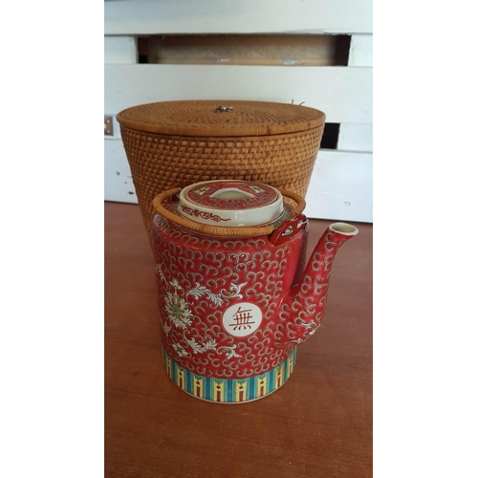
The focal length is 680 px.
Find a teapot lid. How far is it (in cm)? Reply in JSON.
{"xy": [230, 203], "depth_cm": 56.7}
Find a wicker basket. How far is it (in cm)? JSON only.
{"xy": [219, 144], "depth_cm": 64.0}
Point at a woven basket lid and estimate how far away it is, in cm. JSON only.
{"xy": [220, 118], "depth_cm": 68.9}
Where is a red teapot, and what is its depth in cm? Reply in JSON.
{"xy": [237, 285], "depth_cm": 55.9}
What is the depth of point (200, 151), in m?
0.646
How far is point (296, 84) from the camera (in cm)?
94.0
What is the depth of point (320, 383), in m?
0.633
